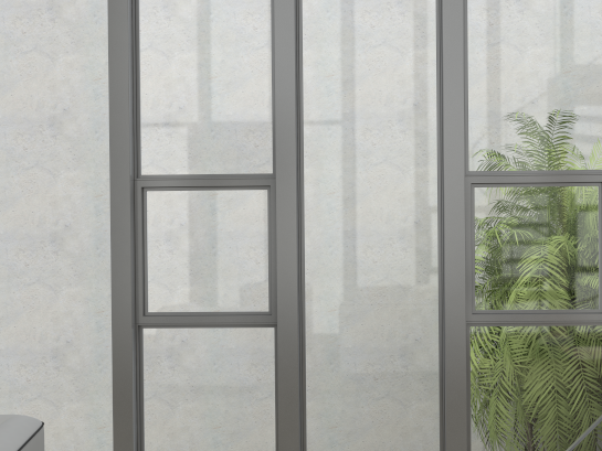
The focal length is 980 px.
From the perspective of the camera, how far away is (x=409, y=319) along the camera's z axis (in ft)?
17.7

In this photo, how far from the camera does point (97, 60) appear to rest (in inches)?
220

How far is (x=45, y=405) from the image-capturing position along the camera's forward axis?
5594 millimetres

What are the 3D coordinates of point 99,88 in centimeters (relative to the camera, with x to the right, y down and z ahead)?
(-112, -77, 558)

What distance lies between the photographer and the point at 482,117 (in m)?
5.37

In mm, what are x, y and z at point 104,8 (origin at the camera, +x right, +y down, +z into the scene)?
(-1095, -1215, 5577)

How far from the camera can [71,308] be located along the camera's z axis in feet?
18.3

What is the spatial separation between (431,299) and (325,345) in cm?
64

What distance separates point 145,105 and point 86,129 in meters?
0.36

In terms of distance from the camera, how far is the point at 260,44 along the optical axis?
549cm

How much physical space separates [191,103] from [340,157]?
2.91 ft

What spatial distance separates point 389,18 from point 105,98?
5.40 feet

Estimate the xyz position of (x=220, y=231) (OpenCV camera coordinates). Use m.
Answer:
(-0.45, 0.03, 5.50)

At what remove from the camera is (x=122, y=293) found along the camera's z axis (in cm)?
544

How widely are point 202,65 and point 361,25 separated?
913 mm

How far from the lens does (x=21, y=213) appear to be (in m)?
5.62

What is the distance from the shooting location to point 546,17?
5.34 m

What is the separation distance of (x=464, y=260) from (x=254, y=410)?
4.72ft
